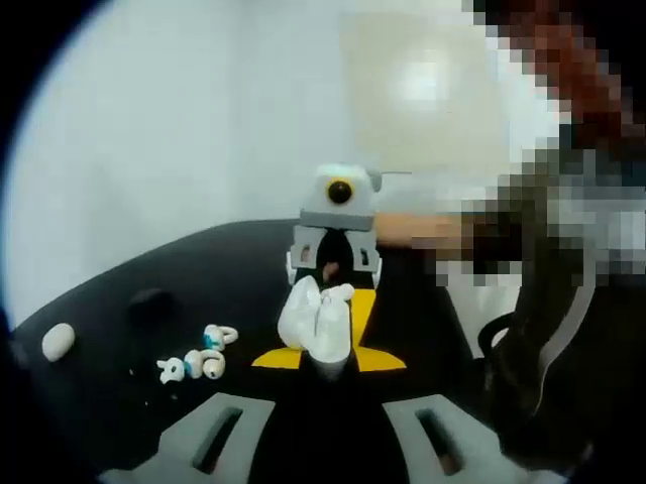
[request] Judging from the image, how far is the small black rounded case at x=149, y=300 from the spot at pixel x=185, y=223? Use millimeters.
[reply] Straight line: 522 mm.
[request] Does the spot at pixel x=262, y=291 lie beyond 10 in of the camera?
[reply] Nope.
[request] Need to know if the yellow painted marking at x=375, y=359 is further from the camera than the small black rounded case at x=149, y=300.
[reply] Nope.
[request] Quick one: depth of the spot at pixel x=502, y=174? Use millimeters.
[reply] It's about 518 mm away.
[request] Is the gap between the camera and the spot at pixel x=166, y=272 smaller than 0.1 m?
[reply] Nope.
